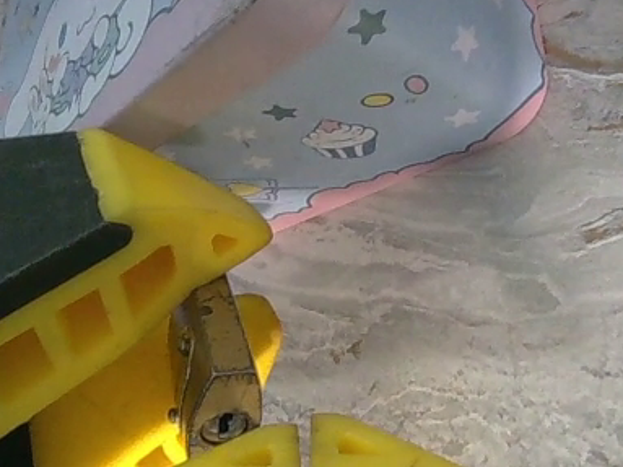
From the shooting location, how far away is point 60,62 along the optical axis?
0.163 metres

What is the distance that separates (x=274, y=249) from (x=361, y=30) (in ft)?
0.350

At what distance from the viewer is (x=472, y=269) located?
0.469 ft

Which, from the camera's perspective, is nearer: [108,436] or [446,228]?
[108,436]

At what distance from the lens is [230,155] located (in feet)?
0.464

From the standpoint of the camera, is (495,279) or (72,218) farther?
(495,279)

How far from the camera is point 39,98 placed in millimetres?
173

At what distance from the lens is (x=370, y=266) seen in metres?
0.168

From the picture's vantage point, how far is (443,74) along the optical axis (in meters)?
0.118

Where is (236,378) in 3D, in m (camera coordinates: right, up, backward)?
(-0.013, -0.025, -0.110)

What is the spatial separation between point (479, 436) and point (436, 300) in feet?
0.103

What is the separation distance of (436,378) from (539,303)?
0.030 metres

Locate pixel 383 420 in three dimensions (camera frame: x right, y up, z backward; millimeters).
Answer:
(17, -45, -154)

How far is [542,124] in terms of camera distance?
137mm

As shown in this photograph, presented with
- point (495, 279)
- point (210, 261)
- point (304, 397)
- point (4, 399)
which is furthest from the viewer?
point (304, 397)

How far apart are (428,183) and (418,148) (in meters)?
0.015

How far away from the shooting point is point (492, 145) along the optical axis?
14.6 centimetres

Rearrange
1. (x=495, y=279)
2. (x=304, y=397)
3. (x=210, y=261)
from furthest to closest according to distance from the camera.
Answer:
(x=304, y=397), (x=495, y=279), (x=210, y=261)

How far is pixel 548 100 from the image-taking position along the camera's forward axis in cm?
13.6

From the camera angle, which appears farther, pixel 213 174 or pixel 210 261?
pixel 213 174

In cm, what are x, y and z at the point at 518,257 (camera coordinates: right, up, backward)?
(4.3, -0.5, -13.5)

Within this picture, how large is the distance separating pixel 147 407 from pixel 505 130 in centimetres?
9.4

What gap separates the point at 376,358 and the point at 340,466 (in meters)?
0.083
